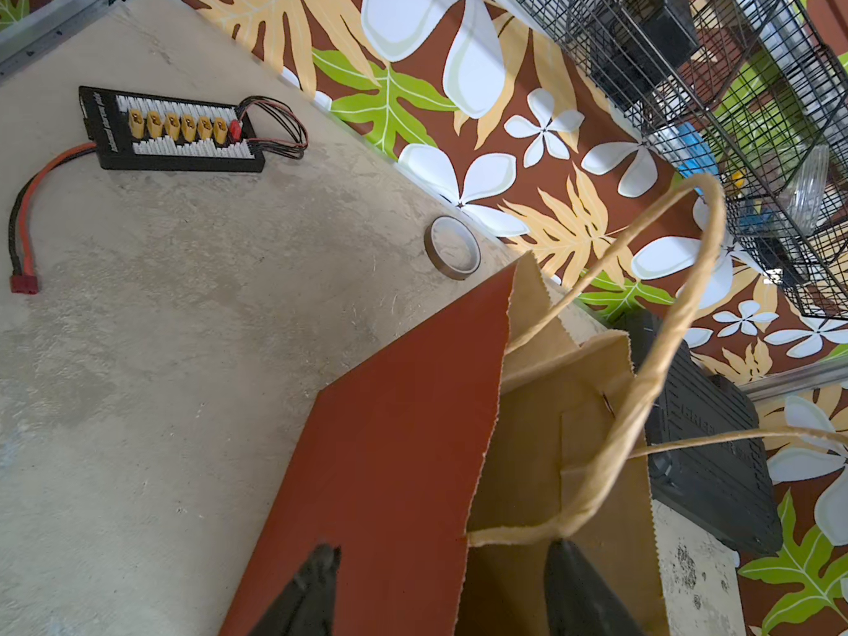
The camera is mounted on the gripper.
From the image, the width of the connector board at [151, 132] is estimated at 0.070m.
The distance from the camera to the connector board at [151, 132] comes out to 0.379m.
